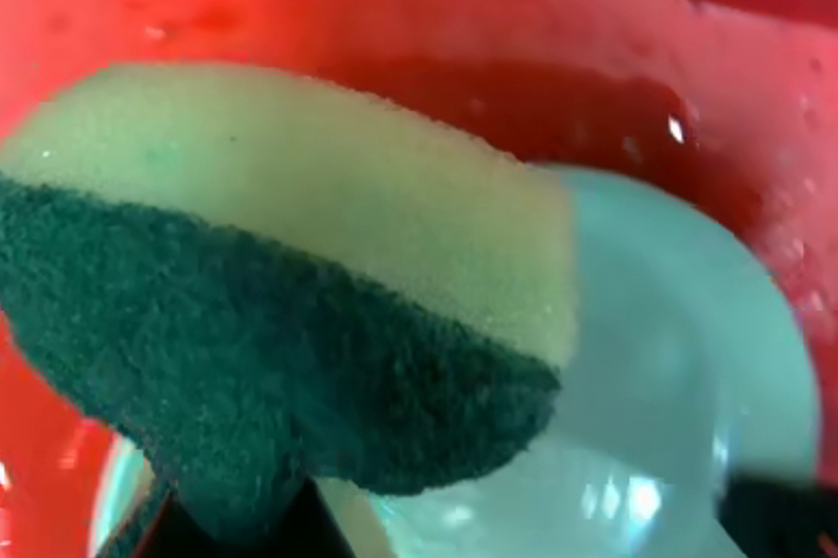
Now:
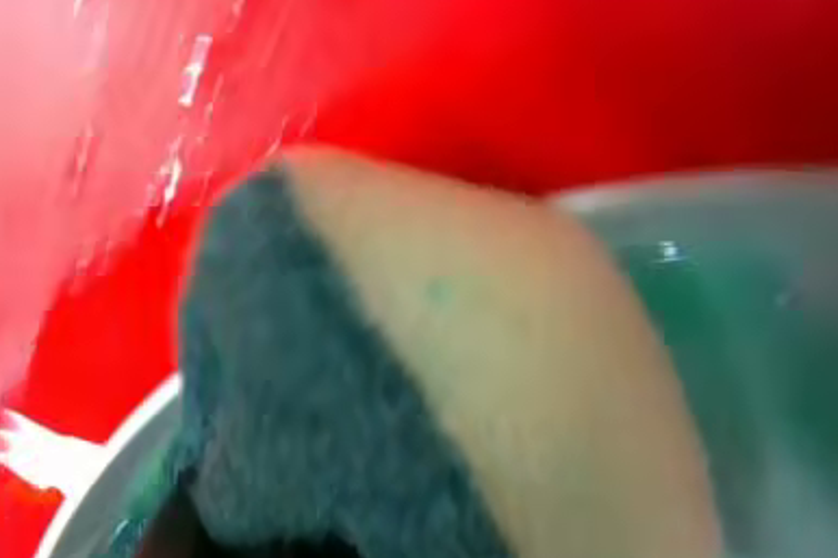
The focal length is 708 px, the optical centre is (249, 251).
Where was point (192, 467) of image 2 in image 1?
on the gripper
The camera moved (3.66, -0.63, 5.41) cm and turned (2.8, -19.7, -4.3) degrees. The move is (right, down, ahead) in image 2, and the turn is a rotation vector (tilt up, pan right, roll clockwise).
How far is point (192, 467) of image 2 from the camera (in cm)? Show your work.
Match in image 1: it moves with the camera, so can't triangulate
Depth by eye ≈ 7.9 cm
